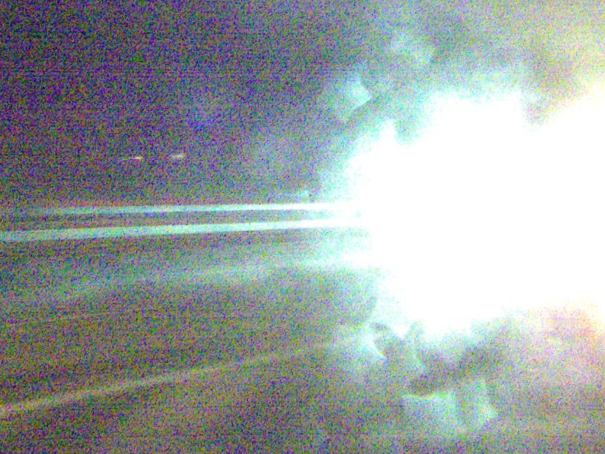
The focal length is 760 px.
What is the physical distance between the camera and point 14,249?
14.1 m

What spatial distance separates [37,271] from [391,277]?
261 inches

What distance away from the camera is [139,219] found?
16.0m

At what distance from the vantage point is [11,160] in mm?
36828

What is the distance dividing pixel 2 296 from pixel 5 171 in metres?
27.1

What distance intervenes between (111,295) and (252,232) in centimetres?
690

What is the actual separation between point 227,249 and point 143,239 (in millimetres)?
2554

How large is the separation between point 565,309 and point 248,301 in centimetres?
411

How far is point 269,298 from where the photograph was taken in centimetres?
1057

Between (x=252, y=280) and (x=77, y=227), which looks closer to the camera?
(x=252, y=280)

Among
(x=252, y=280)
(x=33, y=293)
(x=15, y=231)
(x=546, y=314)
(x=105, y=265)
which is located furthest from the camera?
(x=105, y=265)

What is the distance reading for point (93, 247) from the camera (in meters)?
15.1

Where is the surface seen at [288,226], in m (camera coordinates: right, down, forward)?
(-0.32, -0.03, 18.63)

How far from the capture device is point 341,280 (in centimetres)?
1287

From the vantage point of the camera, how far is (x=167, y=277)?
44.4 feet

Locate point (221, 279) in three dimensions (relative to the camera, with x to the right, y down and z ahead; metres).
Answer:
(-1.32, 0.82, 12.80)

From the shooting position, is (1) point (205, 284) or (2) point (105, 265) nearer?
(1) point (205, 284)

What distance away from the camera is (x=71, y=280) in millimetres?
13041

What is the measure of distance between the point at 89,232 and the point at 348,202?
9786mm

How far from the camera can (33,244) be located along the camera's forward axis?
47.1ft

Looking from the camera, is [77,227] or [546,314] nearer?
[546,314]

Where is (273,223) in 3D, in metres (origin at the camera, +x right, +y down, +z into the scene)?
(-0.68, -0.09, 18.36)

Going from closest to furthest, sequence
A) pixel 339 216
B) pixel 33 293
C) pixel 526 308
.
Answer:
1. pixel 526 308
2. pixel 33 293
3. pixel 339 216
